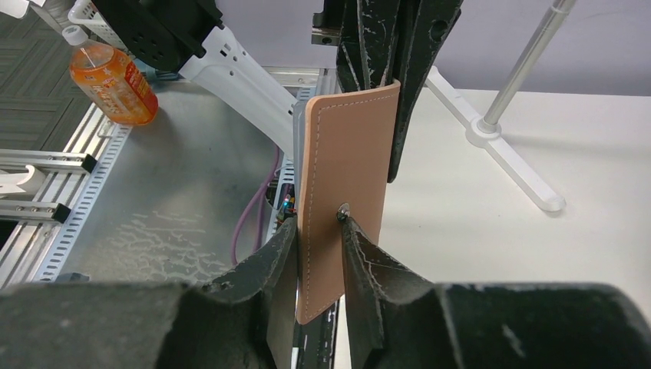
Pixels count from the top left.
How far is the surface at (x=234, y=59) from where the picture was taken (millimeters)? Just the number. 375
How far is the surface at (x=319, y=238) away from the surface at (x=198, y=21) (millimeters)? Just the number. 320
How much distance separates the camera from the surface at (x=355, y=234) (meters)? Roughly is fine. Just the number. 0.12
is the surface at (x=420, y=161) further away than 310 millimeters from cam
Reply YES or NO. YES.
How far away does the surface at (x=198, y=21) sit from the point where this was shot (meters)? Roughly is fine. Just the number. 0.35
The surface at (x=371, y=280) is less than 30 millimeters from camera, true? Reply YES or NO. NO.
